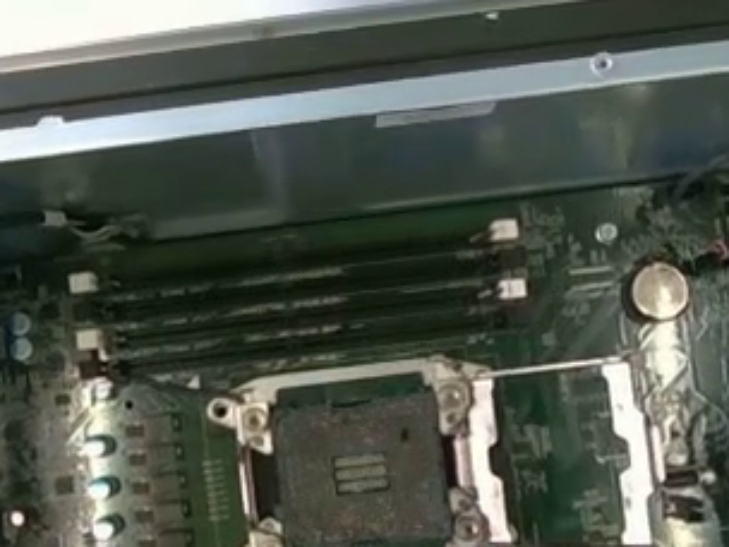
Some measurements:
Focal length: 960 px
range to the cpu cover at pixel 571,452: 33.9 cm
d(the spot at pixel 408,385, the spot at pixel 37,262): 14.2 cm
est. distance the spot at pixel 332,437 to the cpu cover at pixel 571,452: 8.5 cm
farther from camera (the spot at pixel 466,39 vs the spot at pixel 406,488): the spot at pixel 406,488
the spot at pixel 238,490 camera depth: 33.2 cm
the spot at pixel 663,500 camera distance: 33.7 cm
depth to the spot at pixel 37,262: 34.2 cm
